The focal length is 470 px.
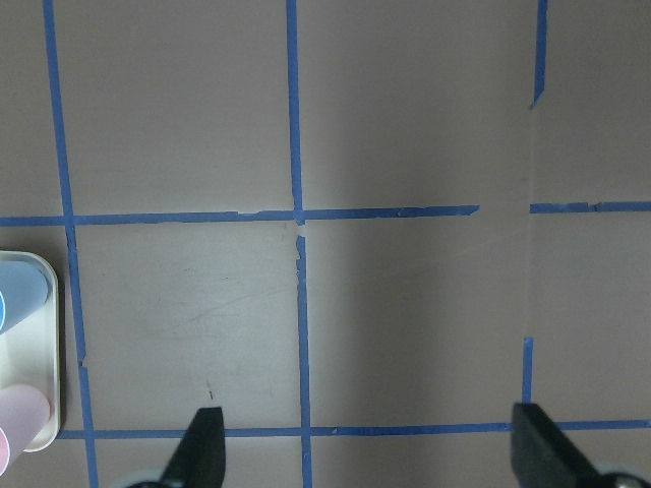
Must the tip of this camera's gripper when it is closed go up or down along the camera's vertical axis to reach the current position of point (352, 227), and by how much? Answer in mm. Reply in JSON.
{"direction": "up", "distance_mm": 77}

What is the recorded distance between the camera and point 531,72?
0.47 meters

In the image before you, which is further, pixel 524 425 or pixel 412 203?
pixel 412 203

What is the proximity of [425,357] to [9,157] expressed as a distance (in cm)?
48.3

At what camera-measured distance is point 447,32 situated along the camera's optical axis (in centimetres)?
46.4

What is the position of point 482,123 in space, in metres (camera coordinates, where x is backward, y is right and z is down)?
(-0.475, 0.156, -0.124)

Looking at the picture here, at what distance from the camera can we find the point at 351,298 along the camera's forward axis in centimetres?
50.1

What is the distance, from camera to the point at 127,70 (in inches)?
18.57

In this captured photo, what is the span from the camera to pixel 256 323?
0.51 m

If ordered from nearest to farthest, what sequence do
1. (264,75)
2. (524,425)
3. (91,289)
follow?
(524,425) < (264,75) < (91,289)

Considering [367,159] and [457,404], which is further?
[457,404]

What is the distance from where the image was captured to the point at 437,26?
1.521 feet

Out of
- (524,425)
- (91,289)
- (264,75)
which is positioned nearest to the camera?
(524,425)

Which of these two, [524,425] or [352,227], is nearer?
[524,425]

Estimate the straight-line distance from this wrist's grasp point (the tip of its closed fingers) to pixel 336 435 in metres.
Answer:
0.39

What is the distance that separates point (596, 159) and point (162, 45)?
0.45 metres

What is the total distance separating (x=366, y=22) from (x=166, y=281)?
0.33 metres

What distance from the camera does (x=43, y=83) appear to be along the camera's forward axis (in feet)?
1.56

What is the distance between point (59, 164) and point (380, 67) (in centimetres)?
34.2

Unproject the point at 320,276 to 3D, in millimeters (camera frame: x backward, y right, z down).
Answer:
(-498, -8, 32)

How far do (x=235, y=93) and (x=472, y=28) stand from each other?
0.24m

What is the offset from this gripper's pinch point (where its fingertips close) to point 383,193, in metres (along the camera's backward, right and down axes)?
(-0.326, 0.045, -0.111)

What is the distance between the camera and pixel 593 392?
0.51 m

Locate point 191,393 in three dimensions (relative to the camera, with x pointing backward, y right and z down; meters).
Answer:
(-0.517, -0.150, 0.162)

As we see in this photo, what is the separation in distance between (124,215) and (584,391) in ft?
1.73

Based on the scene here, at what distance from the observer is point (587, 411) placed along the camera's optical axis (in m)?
0.52

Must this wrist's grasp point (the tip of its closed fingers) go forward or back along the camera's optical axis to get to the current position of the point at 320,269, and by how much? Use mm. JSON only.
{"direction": "forward", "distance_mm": 337}
